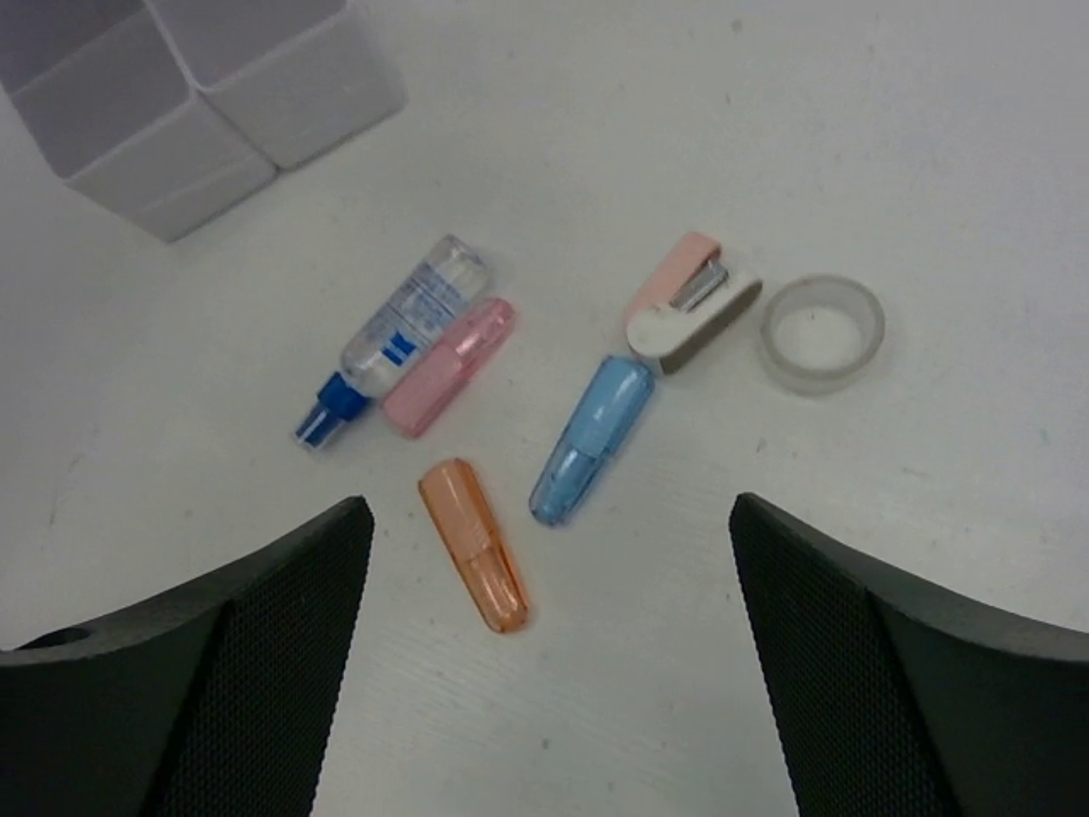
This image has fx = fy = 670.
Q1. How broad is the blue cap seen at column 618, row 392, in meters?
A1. I'd put it at 0.024 meters.

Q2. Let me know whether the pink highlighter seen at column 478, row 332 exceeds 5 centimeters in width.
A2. nope

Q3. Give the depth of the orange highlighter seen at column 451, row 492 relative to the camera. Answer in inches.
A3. Roughly 12.4 inches from the viewpoint.

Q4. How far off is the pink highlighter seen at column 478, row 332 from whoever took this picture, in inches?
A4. Approximately 13.3 inches.

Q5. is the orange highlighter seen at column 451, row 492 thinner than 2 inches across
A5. yep

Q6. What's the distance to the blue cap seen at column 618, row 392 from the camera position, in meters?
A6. 0.306 meters.

